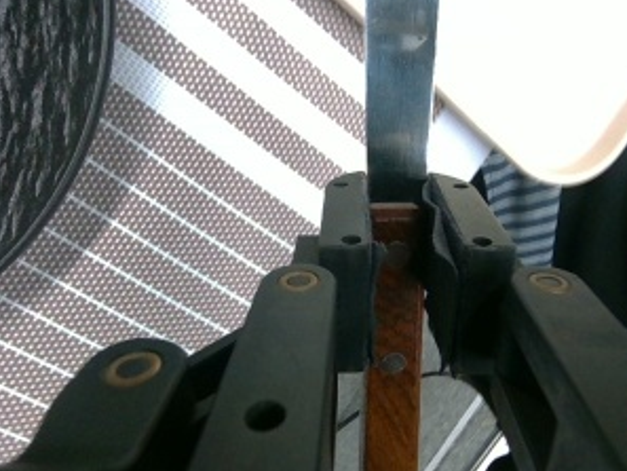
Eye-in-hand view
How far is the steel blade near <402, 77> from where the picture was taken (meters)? 0.090 m
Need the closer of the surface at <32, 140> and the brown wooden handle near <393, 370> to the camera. The brown wooden handle near <393, 370>
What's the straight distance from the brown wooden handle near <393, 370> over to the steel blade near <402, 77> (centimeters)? 6.2 cm
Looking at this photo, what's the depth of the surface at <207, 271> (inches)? 6.5 in
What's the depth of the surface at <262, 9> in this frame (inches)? 6.1 in
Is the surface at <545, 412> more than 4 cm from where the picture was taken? Yes
